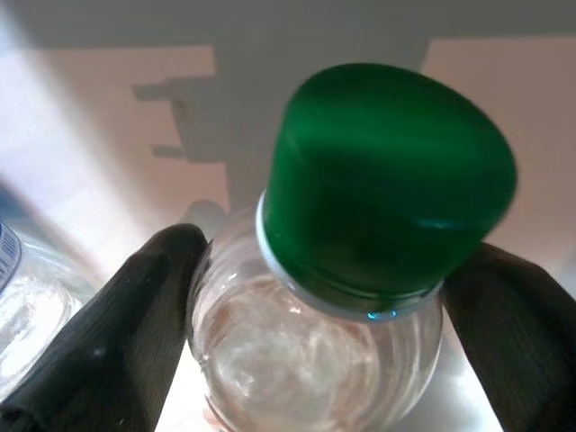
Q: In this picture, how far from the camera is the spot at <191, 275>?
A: ~0.085 metres
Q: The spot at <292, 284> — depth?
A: ~0.079 metres
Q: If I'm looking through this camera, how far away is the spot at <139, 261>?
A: ~0.073 metres
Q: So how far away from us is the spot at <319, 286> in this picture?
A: ~0.075 metres
